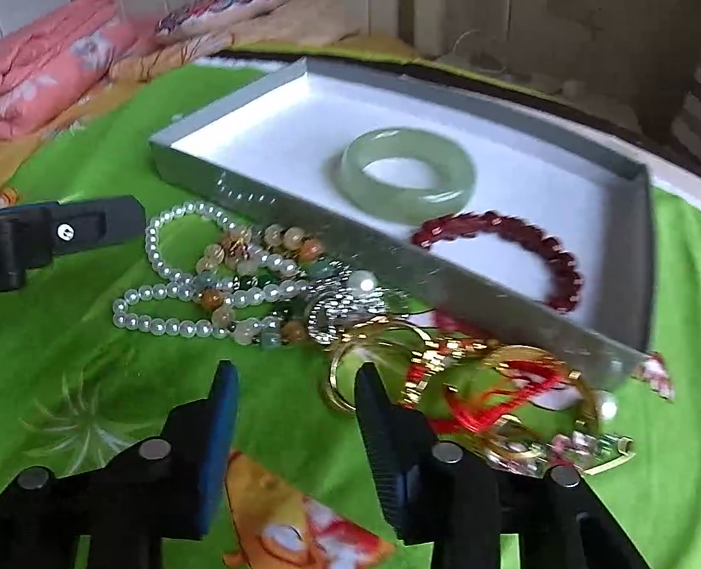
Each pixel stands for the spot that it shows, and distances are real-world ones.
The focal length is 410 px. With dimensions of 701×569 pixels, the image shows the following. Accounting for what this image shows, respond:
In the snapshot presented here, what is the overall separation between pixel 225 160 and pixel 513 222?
18.0 cm

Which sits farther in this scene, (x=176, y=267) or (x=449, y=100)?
(x=449, y=100)

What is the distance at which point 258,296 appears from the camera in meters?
0.167

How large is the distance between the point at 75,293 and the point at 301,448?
0.144 m

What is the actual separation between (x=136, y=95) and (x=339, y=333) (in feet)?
1.187

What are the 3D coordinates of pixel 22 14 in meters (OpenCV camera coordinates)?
(-1.588, -1.405, 1.187)

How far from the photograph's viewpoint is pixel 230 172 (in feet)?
0.630

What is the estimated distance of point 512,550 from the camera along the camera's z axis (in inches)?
4.23

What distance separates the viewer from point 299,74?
31.3 centimetres

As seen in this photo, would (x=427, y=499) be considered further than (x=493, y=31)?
No

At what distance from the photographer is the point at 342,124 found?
282mm

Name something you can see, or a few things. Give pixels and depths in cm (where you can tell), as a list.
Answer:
- jade bangle (405,169)
- grey box (254,184): 18.7 cm

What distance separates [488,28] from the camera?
80.8 centimetres

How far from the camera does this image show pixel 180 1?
44.50 inches

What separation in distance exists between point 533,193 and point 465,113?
0.281ft

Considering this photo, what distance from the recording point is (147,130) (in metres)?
0.296

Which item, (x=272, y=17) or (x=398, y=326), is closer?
(x=398, y=326)

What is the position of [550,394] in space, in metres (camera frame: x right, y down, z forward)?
(0.082, 0.043, 0.145)
